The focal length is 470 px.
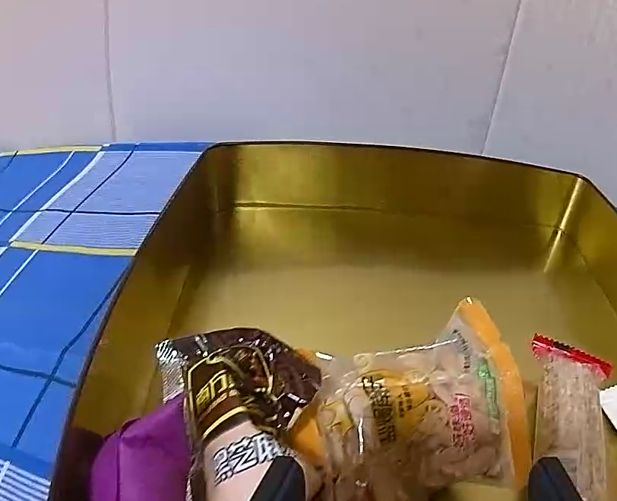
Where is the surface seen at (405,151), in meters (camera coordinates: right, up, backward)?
(0.064, 0.069, -0.314)

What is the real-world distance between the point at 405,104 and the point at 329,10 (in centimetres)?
11.7

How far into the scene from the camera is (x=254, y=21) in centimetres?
40.3

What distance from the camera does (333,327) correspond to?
0.241 metres

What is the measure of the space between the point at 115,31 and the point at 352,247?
0.353 metres

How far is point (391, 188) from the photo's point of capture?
0.329 metres

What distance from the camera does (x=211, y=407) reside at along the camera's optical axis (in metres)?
0.152

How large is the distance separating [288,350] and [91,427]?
0.082 m

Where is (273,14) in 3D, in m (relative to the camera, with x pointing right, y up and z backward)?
(-0.043, 0.220, -0.397)

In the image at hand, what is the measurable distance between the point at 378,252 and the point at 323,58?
0.712ft

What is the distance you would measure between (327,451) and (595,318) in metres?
0.201

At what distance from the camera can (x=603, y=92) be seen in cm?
36.6

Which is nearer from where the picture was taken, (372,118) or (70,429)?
(70,429)

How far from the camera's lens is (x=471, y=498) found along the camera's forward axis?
159mm

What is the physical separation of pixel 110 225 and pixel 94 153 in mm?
162

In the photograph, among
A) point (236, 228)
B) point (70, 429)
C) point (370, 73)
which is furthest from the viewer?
point (370, 73)

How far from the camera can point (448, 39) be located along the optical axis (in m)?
0.381

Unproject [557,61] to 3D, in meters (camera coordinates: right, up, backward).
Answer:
(0.215, 0.187, -0.365)

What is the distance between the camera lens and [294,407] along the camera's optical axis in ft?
0.535

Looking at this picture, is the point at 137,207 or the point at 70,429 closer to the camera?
the point at 70,429

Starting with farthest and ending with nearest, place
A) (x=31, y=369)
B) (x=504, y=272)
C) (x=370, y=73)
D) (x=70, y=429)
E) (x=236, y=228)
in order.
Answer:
(x=370, y=73) > (x=236, y=228) > (x=504, y=272) > (x=31, y=369) > (x=70, y=429)

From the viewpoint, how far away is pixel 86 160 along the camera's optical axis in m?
0.438

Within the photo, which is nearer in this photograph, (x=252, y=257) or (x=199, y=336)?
(x=199, y=336)
